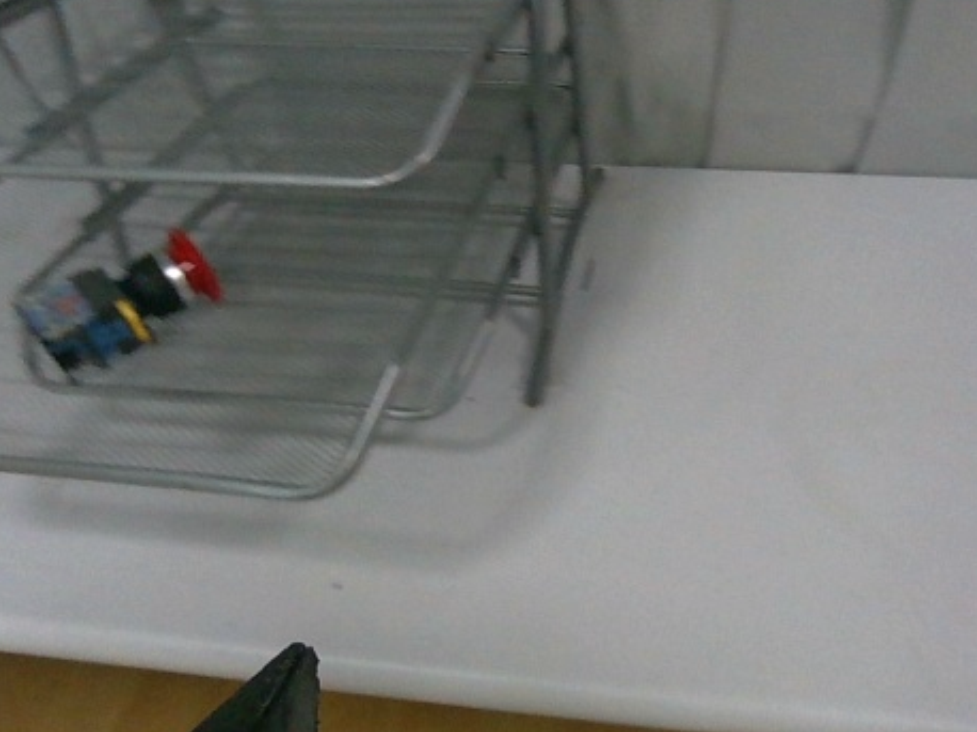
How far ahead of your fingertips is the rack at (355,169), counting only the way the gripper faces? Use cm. 29.3
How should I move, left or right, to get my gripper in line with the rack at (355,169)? left
